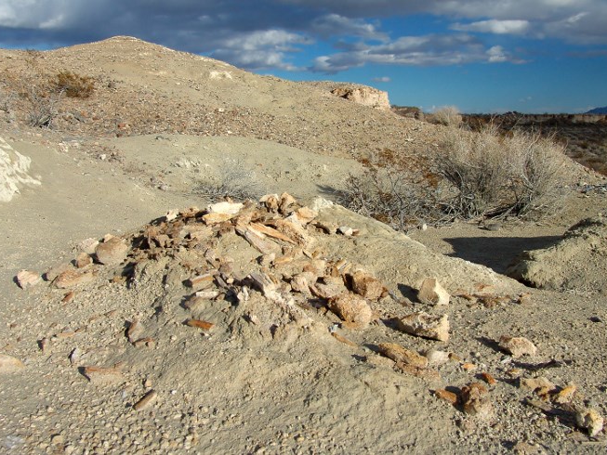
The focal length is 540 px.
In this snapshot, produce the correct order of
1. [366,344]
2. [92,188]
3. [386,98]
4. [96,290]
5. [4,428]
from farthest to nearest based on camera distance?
1. [386,98]
2. [92,188]
3. [96,290]
4. [366,344]
5. [4,428]

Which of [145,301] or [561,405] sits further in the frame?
[145,301]

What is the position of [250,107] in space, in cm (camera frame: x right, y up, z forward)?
(-172, 392, 1773)

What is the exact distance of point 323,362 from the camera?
321 cm

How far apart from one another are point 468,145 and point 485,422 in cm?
811

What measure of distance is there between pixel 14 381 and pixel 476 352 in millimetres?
2830

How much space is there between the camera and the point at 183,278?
13.2 feet

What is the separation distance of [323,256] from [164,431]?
2254mm

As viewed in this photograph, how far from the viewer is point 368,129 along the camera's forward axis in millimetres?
16707

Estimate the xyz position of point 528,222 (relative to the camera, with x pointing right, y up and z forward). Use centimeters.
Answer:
(402, 9, 966)

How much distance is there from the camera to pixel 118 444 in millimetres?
2664

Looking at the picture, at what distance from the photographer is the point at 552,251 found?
228 inches

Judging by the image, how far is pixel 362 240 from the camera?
5008 mm

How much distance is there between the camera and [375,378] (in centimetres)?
303

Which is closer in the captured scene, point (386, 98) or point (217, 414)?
point (217, 414)

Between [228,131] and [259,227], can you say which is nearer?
[259,227]

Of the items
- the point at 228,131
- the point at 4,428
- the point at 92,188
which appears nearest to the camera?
the point at 4,428

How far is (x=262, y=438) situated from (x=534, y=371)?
5.62 ft

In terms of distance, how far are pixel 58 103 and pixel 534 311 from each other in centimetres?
1243

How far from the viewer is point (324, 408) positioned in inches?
113

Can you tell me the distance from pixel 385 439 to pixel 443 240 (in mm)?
5939

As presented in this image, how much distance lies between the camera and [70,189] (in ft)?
22.5

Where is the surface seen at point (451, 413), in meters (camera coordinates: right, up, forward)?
(0.78, -0.98, 2.85)
